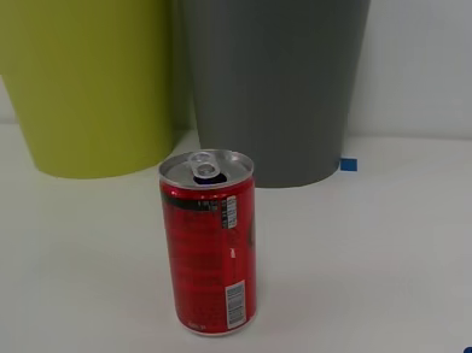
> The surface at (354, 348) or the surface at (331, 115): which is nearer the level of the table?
The surface at (354, 348) is lower.
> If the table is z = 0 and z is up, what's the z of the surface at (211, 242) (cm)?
It's 7.0 cm up.
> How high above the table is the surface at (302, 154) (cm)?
Its height is 3.5 cm.
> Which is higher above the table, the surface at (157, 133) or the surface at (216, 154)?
It's the surface at (216, 154).
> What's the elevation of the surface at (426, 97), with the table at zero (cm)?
Its height is 5.4 cm.
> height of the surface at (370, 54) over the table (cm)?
It's 10.4 cm up.
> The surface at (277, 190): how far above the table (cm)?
It's 0.0 cm up.
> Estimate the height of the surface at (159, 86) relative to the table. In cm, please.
It's 8.5 cm up.
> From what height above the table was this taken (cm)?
It's 20.2 cm up.
